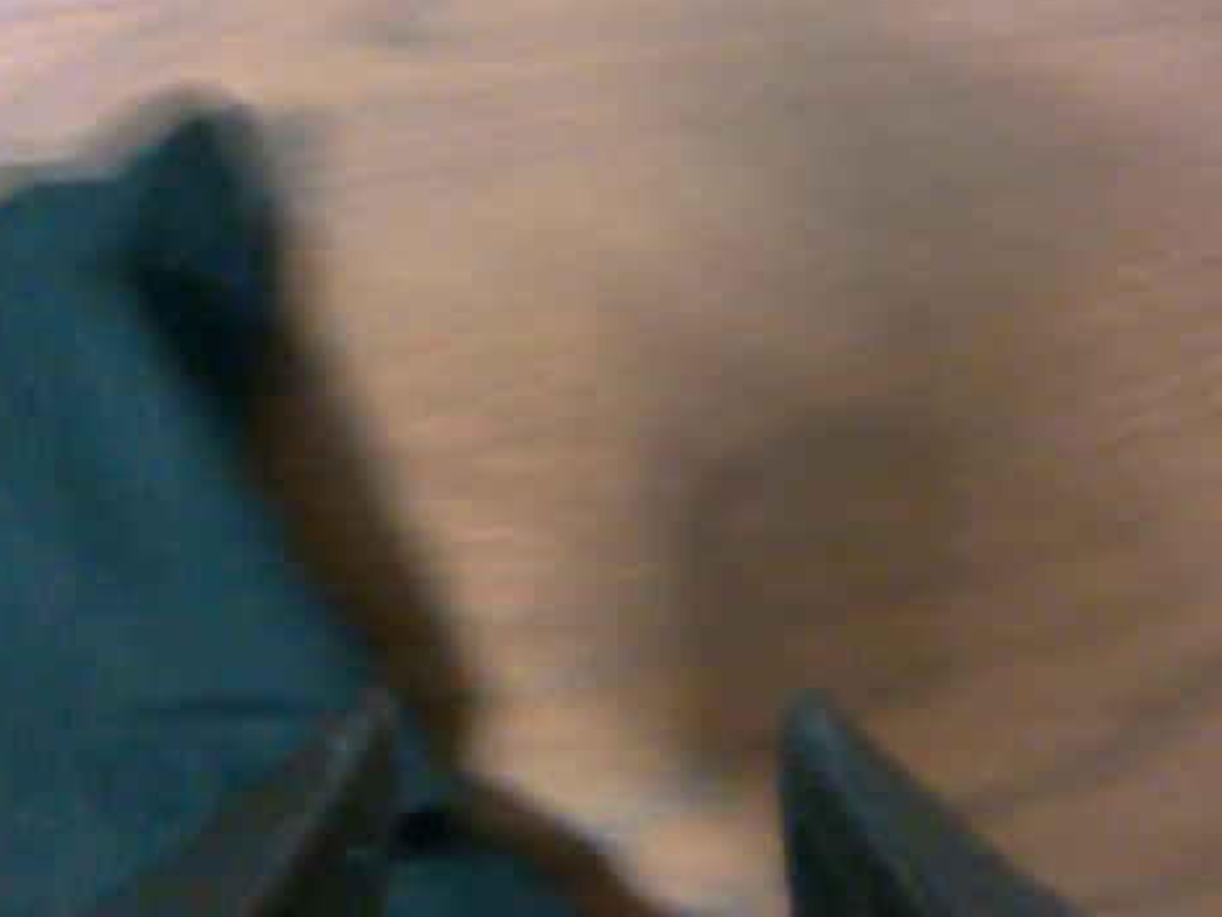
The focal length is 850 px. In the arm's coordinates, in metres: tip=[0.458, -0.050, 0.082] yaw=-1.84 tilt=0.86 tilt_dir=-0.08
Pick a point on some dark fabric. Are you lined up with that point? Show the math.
Dark fabric: pixel (61, 655)
Going straight down, the gripper lands at: (680, 781)
Gap right in the picture ≈ -0.138 m
Gap up in the picture ≈ 0.025 m
Picture right, in the arm's axes = (cos(yaw), sin(yaw)) = (cos(-1.84), sin(-1.84)) = (-0.266, -0.964)
Picture up, in the arm's axes = (-sin(yaw), cos(yaw)) = (0.964, -0.266)
Move = gap right × picture right + gap up × picture up = -0.138 × (-0.266, -0.964) + 0.025 × (0.964, -0.266) = (0.061, 0.126) m
Goal = tip + move = (0.458, -0.050) + (0.061, 0.126) = (0.519, 0.076) m
Distance to move = √(0.061² + 0.126²) = 0.140 m
Lined up (within 0.02 m)? 0.140 ≥ 0.02, so no
